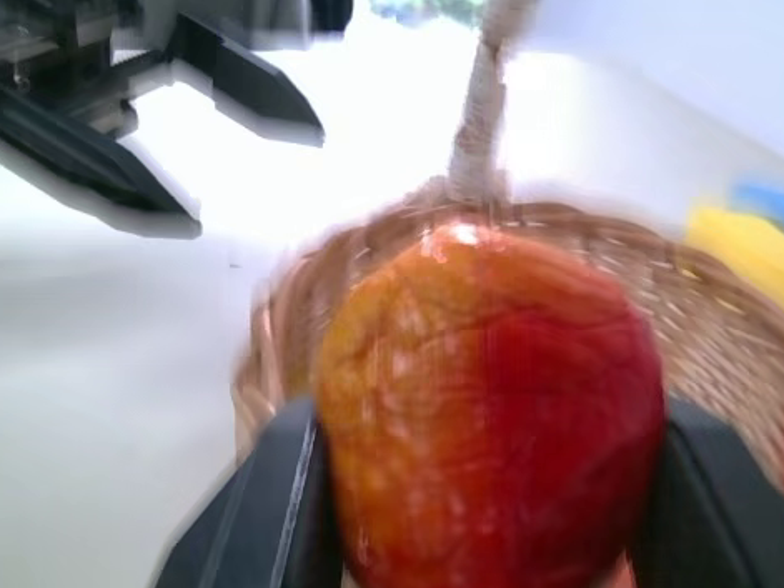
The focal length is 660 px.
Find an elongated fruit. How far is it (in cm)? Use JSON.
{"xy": [490, 377], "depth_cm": 7.0}
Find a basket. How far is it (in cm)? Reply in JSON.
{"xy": [738, 357], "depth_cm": 24.7}
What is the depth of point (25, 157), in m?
0.188
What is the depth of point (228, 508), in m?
0.065
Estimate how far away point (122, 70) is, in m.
0.219
